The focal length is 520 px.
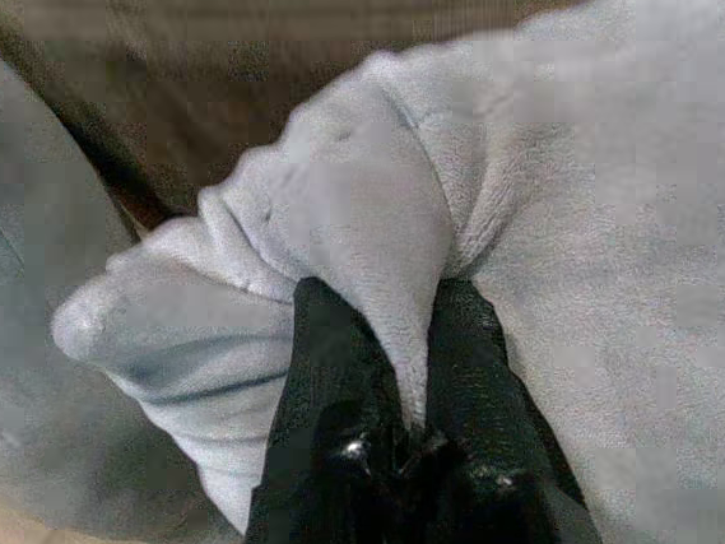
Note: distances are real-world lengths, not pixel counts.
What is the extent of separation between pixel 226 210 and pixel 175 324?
0.024 meters

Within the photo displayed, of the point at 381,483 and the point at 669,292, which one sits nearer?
the point at 381,483

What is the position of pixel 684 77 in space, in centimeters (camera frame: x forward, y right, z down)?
(8.4, 5.2, -3.2)

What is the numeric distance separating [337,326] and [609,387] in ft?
0.171

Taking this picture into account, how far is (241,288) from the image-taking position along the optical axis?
10.4 centimetres

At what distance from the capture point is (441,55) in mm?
97

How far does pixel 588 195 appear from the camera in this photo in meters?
0.089

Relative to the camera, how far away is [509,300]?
9.3 centimetres

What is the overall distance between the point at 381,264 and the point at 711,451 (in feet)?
0.202

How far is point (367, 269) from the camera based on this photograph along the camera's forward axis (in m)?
0.072

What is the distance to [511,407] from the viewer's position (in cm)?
6.3

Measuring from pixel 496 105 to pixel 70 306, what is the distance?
8.2 cm

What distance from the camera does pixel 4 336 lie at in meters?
0.206

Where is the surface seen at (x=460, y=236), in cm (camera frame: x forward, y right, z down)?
(8.9, 1.7, -0.6)

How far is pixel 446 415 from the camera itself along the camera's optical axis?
0.061 metres

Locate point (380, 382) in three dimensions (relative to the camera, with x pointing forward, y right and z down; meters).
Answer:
(0.063, 0.002, 0.013)

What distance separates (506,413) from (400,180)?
4.1 cm

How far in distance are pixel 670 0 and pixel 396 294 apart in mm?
73

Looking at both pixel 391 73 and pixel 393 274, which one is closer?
pixel 393 274

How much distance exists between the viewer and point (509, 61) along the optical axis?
0.311 feet
